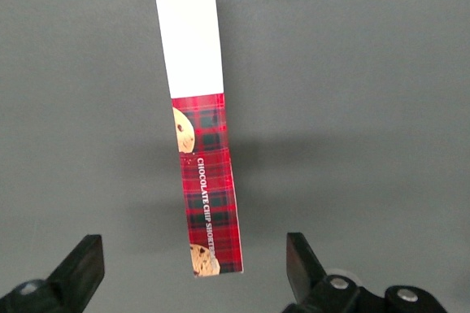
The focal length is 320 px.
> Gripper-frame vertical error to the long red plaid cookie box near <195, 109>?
The gripper should go 5.9cm up.
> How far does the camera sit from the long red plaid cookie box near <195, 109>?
21.6cm, roughly.
